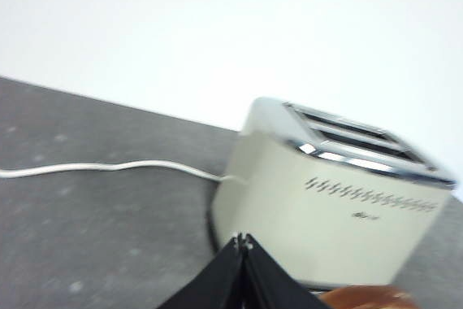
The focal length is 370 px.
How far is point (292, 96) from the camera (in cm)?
86.7
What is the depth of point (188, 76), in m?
0.776
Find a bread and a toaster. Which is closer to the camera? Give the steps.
Bread: pixel (354, 301), depth ≈ 24.6 cm
Toaster: pixel (339, 199), depth ≈ 37.1 cm
Compare the depths: 24.6 < 37.1
Closer: bread
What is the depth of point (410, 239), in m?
0.432
